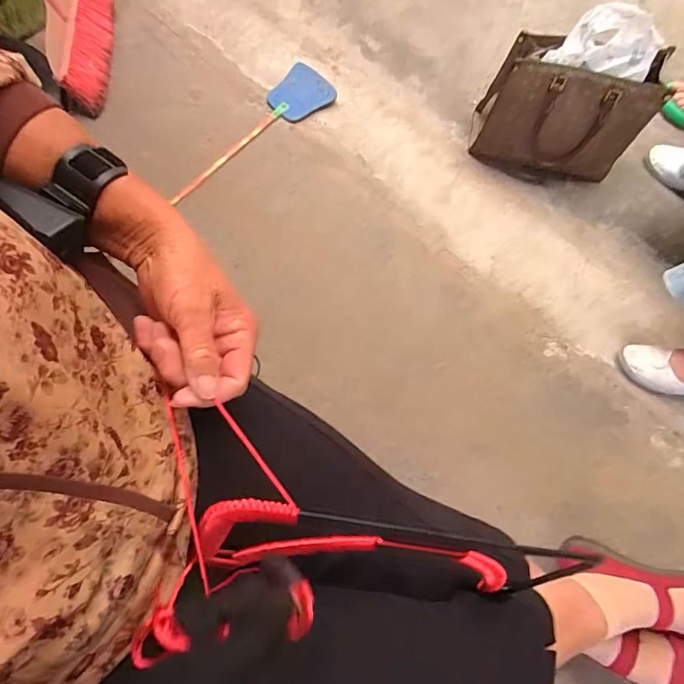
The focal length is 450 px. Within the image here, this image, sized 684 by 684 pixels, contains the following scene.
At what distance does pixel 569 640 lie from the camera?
505mm

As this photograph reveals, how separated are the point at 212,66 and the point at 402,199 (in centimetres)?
58.3

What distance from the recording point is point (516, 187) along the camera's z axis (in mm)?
1033

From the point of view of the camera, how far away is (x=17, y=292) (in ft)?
0.71

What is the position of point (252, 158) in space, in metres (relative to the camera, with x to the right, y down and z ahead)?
(-0.203, -0.418, 0.995)

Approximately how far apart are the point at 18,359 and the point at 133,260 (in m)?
0.13

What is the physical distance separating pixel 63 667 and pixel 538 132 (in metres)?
1.10

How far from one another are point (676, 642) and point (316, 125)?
113.1 centimetres

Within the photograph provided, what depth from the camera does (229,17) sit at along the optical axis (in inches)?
43.97

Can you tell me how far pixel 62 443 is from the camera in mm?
229

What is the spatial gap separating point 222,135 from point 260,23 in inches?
17.95

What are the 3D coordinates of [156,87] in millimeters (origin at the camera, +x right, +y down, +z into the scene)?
(-452, -621, 1059)

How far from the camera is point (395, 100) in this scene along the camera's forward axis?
1.08 metres

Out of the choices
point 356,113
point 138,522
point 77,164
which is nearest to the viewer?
point 138,522

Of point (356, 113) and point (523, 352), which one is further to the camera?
point (356, 113)

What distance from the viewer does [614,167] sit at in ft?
3.35

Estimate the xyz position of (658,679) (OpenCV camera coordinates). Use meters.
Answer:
(0.415, 0.442, 0.607)

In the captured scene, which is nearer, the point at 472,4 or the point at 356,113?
the point at 356,113

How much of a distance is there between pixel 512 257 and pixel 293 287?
0.47 metres

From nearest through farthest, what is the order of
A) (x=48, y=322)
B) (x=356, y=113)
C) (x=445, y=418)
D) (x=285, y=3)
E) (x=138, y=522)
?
(x=48, y=322)
(x=138, y=522)
(x=445, y=418)
(x=356, y=113)
(x=285, y=3)

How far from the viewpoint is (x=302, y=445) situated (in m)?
0.40

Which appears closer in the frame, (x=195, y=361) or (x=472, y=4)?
(x=195, y=361)

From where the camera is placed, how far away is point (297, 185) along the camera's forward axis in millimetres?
962
